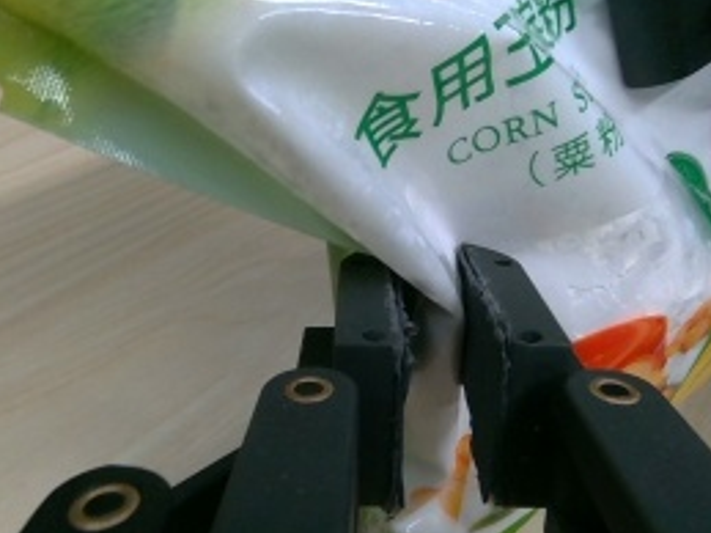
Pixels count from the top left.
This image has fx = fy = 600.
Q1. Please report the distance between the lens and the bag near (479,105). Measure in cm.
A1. About 8.9 cm

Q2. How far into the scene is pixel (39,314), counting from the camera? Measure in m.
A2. About 0.194 m

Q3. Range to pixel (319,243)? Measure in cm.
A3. About 23.7 cm

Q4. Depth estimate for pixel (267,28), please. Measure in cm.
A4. About 7.4 cm

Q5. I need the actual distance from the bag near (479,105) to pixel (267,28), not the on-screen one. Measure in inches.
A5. About 1.3 in

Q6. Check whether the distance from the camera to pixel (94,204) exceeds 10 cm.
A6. Yes

